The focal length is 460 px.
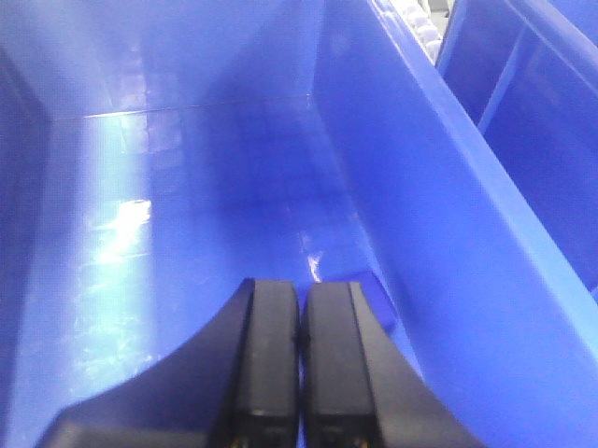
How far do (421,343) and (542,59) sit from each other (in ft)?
0.787

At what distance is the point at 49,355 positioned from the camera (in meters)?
0.334

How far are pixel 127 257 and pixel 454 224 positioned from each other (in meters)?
0.262

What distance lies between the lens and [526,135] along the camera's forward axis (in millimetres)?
401

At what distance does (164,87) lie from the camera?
0.485m

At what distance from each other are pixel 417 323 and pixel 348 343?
277 mm

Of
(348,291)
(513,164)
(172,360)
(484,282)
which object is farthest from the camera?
(513,164)

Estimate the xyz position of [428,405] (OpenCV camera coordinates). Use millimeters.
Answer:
(21, 31, 72)

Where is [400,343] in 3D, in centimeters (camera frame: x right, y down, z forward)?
(8.5, 10.8, 35.8)

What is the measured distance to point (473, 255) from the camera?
264mm

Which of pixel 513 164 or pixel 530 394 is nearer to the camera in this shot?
pixel 530 394

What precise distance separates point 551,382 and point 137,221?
0.331 metres

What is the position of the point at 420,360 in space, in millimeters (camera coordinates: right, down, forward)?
(98, 117, 349)

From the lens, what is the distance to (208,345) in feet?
0.281

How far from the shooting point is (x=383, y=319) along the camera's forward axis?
0.332m

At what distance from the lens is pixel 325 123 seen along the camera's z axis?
19.72 inches

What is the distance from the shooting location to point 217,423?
0.203 ft

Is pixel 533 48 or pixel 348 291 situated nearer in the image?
pixel 348 291

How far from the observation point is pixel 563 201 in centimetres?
36.9

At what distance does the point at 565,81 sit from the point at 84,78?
16.63 inches

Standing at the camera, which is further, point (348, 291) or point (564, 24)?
point (564, 24)

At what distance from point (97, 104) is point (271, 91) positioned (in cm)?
18.4

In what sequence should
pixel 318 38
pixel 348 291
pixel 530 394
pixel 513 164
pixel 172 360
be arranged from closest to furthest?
pixel 172 360
pixel 348 291
pixel 530 394
pixel 513 164
pixel 318 38
